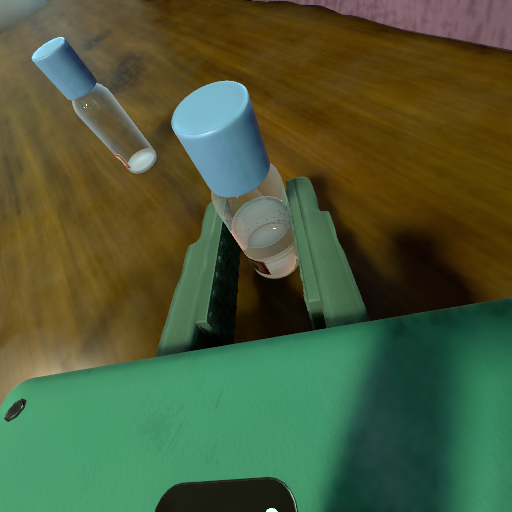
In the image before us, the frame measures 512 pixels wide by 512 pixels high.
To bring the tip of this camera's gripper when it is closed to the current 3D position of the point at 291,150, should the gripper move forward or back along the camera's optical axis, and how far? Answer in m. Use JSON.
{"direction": "forward", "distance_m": 0.048}

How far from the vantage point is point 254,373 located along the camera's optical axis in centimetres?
4.6

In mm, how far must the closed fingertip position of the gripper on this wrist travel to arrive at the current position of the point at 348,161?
69

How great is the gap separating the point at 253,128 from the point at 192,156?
1.9 centimetres

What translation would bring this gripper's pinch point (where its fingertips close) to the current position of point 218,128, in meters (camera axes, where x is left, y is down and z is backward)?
(0.012, 0.000, 0.075)

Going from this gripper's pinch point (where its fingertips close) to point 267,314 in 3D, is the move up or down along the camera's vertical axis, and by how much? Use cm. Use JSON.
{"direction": "down", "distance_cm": 6.2}

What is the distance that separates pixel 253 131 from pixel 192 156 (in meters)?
0.02

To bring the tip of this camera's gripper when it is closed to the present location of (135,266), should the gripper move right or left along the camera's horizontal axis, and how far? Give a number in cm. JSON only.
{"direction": "left", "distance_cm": 8.4}

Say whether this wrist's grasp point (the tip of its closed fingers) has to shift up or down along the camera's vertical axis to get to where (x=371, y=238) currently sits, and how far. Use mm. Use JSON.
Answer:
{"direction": "down", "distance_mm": 23}

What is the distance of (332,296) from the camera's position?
0.07 meters

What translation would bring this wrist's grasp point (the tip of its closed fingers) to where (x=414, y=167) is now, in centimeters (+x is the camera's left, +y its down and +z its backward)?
(-8.9, -1.9, -1.4)

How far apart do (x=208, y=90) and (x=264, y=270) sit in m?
0.08

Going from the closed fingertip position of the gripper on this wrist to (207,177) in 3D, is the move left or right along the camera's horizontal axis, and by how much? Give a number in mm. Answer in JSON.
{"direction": "left", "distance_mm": 18}

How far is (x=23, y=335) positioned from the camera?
181 millimetres

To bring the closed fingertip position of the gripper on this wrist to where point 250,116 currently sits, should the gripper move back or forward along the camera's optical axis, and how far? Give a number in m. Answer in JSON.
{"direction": "back", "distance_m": 0.071}

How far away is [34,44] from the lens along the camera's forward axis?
506 mm

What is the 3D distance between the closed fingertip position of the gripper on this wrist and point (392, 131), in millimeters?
102

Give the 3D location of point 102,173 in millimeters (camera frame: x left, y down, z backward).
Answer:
(138, -74, -244)

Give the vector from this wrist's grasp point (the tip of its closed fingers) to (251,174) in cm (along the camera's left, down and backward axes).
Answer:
(0.4, 0.7, 6.0)

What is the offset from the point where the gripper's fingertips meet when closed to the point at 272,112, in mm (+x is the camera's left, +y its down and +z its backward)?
(-10, -82, -74)
